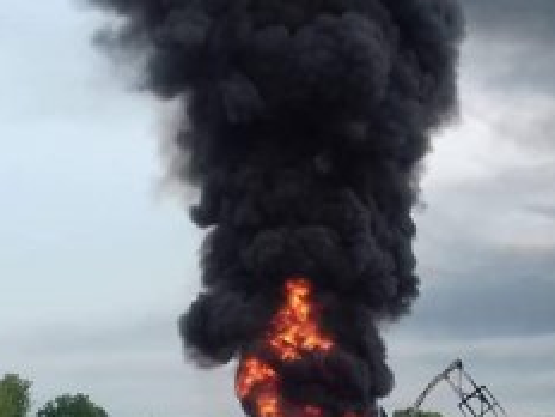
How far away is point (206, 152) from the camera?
37.2m

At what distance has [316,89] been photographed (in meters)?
35.5

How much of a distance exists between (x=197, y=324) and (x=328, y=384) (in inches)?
147

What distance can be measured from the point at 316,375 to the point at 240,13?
355 inches

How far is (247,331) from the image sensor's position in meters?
35.0

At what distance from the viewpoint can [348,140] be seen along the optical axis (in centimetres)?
3663

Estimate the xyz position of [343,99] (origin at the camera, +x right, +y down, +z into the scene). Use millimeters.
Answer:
(1618, -2673, 35682)

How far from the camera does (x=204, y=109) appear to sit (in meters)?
36.8

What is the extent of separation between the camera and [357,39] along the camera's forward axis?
34.9 metres

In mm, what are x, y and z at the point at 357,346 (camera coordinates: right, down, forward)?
(1986, 3391, 35960)

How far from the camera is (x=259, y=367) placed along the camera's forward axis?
115 ft

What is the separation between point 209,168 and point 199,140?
0.80 m

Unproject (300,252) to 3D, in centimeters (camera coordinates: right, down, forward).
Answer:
(56, 105, 3492)

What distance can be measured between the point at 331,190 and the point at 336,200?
464 millimetres

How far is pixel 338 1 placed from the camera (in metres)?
36.8

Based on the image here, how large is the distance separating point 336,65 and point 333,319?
6195mm

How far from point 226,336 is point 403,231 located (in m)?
5.94

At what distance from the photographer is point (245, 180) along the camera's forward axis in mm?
35862
